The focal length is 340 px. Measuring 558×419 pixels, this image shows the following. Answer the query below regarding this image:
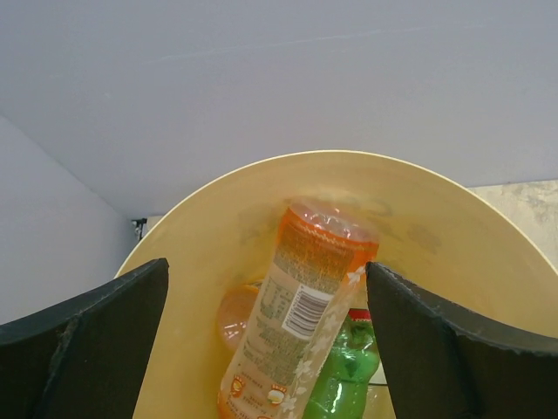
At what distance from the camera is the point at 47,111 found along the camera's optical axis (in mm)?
304

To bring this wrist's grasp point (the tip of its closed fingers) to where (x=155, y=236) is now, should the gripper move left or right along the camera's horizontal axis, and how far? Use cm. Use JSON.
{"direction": "left", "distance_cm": 6.4}

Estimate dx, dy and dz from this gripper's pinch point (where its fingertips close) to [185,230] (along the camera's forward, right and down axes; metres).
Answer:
(0.058, -0.052, -0.013)

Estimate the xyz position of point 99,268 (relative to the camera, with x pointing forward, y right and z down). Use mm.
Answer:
(416, -228, 69)

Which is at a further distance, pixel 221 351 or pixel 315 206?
pixel 221 351

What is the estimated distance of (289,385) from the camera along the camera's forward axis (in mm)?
230

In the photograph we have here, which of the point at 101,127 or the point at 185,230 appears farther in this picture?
the point at 101,127

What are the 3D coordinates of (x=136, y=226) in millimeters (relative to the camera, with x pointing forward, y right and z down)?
(493, -216, 21)

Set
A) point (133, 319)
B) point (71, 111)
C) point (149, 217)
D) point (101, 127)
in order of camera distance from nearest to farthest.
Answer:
1. point (133, 319)
2. point (71, 111)
3. point (101, 127)
4. point (149, 217)

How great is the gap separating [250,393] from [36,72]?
29.8cm

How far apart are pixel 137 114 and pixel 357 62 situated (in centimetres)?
20.3

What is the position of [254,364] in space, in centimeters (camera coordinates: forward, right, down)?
(23.8, -2.1, 10.7)

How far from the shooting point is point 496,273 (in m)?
0.186

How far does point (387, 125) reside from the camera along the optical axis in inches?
13.40

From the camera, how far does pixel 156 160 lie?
374 millimetres

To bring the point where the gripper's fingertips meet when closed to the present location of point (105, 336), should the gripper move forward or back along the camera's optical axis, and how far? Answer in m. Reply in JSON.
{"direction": "back", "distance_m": 0.053}

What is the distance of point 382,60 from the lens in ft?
0.897

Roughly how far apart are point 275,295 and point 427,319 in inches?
6.19

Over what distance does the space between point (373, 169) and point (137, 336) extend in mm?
151

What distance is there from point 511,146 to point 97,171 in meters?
0.469

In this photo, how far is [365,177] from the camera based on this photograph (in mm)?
210

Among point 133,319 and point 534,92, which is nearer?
point 133,319

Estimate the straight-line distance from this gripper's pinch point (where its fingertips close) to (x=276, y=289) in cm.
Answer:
9.1

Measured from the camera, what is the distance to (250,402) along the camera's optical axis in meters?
0.237

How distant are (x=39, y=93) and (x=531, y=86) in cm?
43.2

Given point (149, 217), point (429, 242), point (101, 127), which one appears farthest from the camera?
point (149, 217)

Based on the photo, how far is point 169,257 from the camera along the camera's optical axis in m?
0.207
